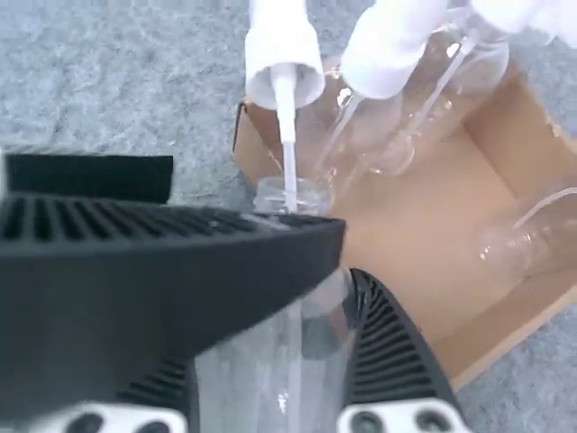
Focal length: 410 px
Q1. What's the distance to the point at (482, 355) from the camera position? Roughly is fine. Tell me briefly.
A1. The distance between the lens and the point at (482, 355) is 0.17 meters.

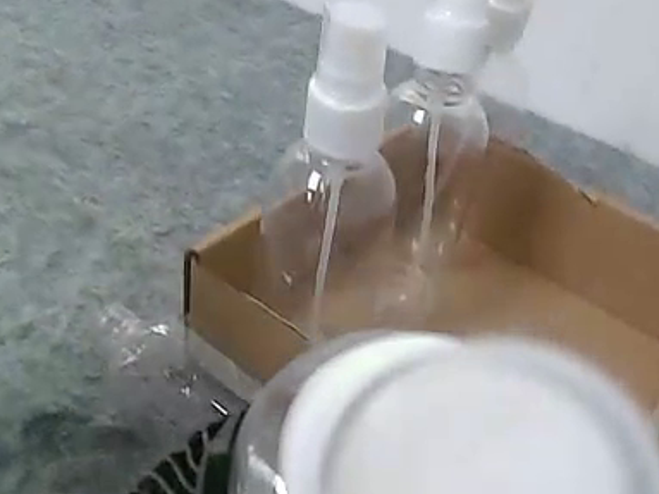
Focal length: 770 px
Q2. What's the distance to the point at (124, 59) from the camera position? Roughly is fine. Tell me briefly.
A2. The distance between the lens and the point at (124, 59) is 0.49 meters.

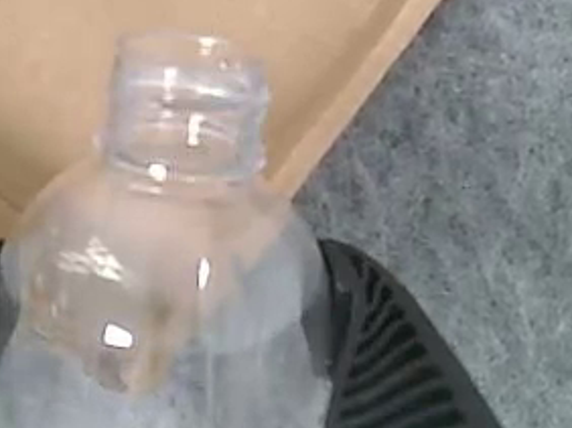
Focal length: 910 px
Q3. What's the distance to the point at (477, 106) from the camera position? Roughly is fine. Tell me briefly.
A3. The distance between the lens and the point at (477, 106) is 0.23 meters.

